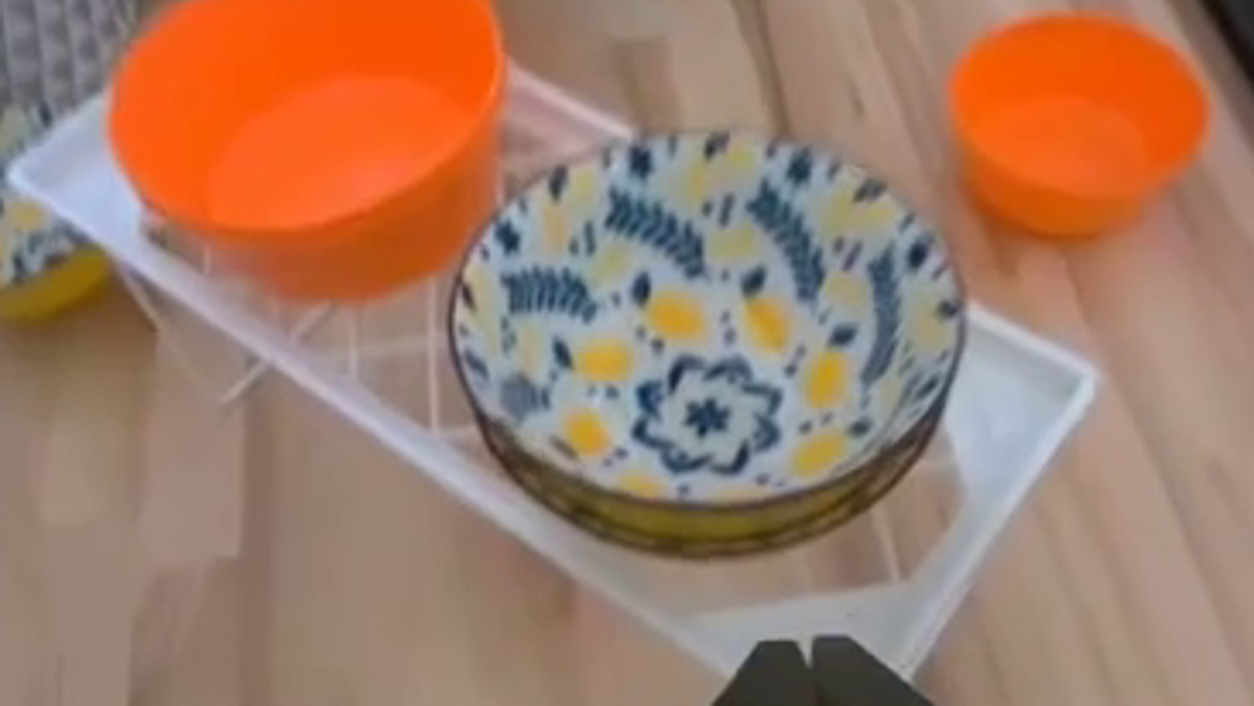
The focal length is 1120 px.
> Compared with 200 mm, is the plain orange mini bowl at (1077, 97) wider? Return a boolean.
False
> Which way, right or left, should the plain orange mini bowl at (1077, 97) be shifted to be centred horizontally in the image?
Left
